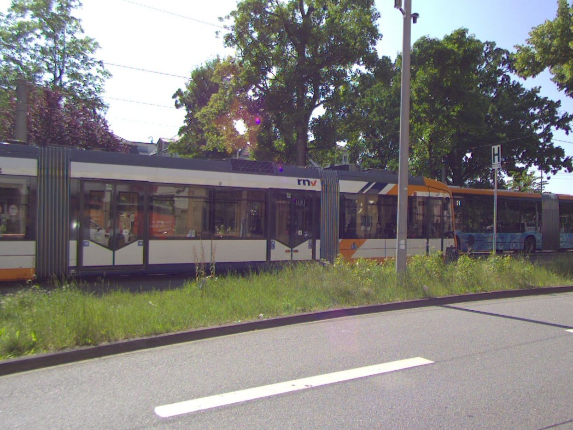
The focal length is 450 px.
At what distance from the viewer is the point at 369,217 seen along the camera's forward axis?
17.3 m

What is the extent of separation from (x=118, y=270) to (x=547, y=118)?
43759 mm

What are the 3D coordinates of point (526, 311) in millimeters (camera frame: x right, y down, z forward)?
(4122, 1592, 7620)

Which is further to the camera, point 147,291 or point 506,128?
point 506,128

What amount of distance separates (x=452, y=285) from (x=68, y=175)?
9234 mm

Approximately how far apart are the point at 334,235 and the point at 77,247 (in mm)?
7440

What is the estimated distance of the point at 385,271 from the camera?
9479 millimetres

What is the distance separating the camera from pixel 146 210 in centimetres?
1191

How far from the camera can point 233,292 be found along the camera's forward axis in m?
8.24

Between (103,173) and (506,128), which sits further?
(506,128)

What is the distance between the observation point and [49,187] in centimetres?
1105

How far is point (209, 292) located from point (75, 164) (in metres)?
5.42

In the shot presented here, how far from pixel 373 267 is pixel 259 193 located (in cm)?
667

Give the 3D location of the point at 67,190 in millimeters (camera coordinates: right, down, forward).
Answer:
(-5253, -576, 11145)

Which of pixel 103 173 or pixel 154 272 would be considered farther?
pixel 154 272

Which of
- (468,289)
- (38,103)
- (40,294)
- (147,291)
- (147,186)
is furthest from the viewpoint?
(38,103)

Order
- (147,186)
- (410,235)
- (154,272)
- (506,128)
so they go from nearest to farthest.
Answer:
1. (147,186)
2. (154,272)
3. (410,235)
4. (506,128)

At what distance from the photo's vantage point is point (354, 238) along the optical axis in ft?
49.1

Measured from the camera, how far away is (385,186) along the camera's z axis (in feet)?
50.9

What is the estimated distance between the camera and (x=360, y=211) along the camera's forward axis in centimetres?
1516

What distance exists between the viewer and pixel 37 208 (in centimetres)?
1094

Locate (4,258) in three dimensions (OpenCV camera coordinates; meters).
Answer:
(-6.40, 0.95, 10.58)

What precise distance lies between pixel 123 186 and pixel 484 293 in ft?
29.5
